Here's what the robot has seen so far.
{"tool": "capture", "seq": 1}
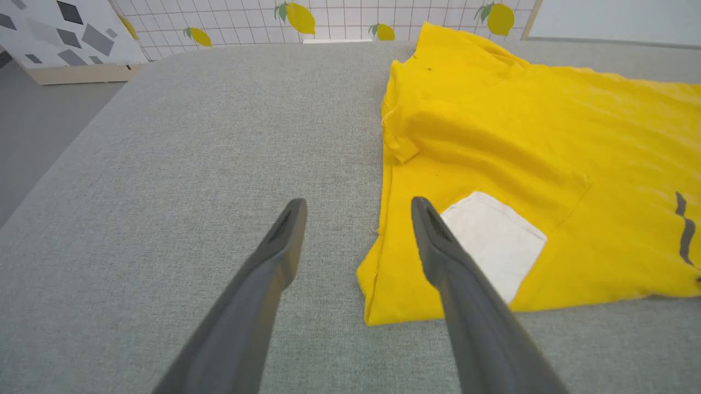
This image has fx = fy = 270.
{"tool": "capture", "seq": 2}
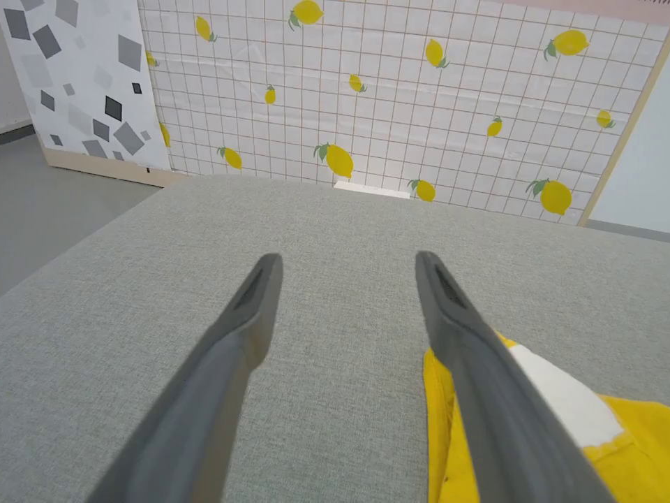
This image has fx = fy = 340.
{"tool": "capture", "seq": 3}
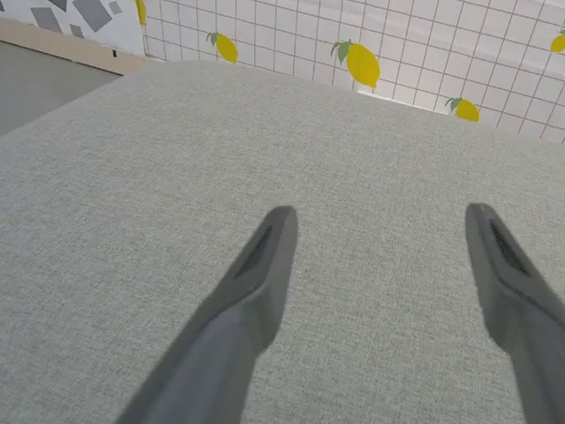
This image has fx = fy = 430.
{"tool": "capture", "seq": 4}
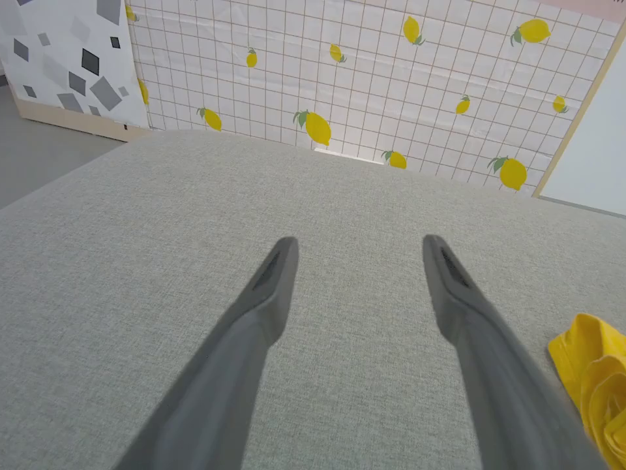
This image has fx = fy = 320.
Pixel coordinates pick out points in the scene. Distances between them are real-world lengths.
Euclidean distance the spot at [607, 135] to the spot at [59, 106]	1.810m
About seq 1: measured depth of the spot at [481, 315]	0.060m
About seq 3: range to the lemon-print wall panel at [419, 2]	0.812m
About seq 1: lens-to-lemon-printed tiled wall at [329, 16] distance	0.787m
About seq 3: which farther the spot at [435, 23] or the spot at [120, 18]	the spot at [120, 18]
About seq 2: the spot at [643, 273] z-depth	0.342m
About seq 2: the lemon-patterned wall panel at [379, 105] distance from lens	0.859m
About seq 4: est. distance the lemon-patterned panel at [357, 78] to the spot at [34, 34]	0.998m
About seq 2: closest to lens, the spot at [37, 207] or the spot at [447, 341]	the spot at [447, 341]
